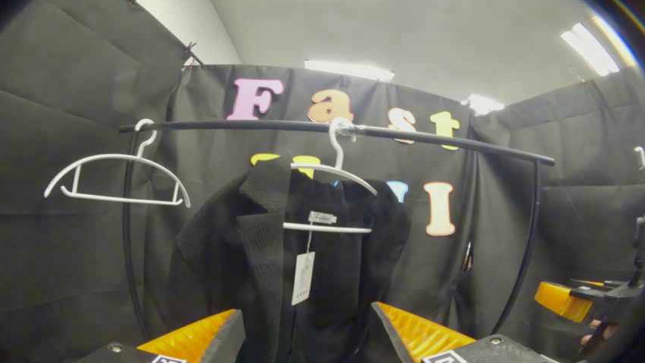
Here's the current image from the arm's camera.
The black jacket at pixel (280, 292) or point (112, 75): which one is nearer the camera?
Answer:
The black jacket at pixel (280, 292).
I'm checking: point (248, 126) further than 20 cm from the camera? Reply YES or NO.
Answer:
YES.
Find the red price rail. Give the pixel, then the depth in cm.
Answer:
I don't see the red price rail anywhere in the frame.
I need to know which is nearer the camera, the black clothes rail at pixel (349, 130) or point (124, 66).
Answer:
The black clothes rail at pixel (349, 130).
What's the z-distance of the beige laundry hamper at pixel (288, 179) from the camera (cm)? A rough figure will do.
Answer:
No beige laundry hamper in view, so I can't say.
